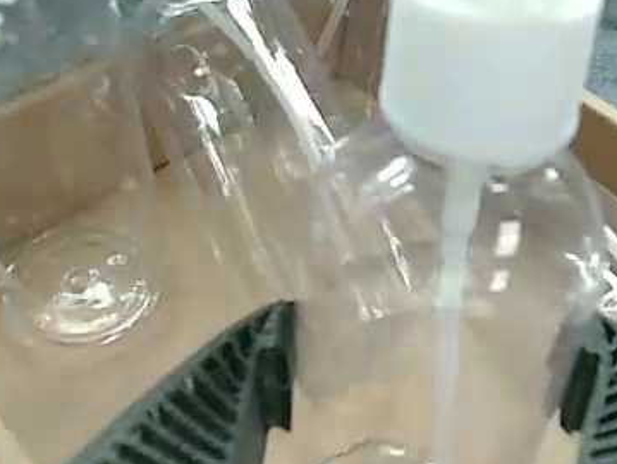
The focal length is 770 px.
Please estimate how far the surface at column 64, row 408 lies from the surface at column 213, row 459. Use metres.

My estimate is 0.092 m.

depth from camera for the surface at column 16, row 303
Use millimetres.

Estimated at 185 mm.

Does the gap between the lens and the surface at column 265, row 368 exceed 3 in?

Yes.

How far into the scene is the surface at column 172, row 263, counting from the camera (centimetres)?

Maybe 19.8 cm.

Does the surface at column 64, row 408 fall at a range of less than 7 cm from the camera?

No.

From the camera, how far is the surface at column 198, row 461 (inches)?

Its depth is about 3.6 in.

